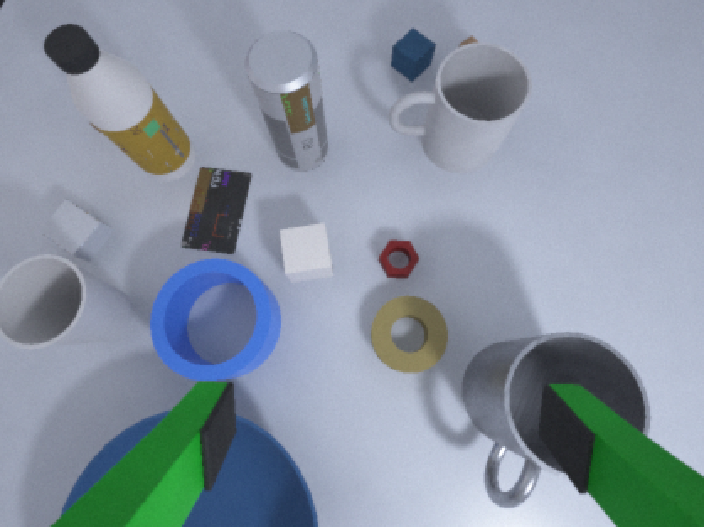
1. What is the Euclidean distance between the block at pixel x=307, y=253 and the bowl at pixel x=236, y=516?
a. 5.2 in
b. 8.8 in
b
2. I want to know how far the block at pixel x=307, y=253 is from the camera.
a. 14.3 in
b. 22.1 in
a
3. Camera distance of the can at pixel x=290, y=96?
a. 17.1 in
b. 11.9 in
b
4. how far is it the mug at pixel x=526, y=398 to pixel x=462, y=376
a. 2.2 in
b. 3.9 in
a
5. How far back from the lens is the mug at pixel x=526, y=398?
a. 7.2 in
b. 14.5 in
b
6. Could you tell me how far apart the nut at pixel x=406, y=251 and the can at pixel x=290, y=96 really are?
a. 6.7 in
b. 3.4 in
a
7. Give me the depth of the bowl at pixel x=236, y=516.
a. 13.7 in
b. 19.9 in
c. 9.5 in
a
